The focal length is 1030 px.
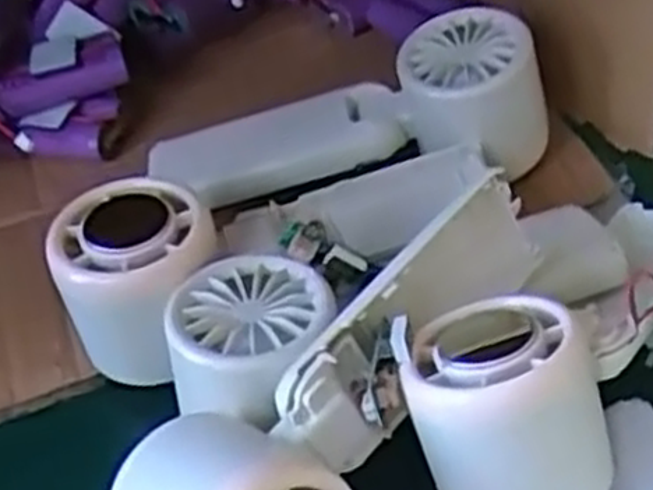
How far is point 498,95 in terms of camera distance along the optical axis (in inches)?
15.45

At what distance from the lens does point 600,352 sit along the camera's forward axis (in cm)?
32.4

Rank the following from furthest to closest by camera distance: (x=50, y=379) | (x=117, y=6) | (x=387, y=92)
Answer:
(x=117, y=6)
(x=387, y=92)
(x=50, y=379)

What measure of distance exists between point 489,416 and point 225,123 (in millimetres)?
207

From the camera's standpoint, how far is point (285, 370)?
12.21 inches

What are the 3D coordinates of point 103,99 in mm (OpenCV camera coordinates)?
(-101, -66, 478)

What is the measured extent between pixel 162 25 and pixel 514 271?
0.240 meters

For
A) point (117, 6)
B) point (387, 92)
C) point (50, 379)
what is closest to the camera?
point (50, 379)

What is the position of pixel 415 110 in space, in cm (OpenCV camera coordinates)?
(3.6, -5.4, 41.5)

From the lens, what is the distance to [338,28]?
52.5cm

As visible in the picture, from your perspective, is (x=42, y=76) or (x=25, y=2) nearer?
(x=42, y=76)

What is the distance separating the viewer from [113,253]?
34.3 centimetres

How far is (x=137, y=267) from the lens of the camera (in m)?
0.341

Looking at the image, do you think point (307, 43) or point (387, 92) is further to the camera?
point (307, 43)

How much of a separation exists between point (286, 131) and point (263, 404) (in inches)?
5.98

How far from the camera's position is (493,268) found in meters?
0.349

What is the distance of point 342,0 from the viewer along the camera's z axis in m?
0.519

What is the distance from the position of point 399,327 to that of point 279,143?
5.69 inches

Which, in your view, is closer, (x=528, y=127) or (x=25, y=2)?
(x=528, y=127)

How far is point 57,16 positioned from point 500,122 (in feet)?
0.731

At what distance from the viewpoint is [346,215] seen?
406mm

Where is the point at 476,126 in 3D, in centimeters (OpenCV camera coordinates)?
(5.9, -4.6, 40.0)
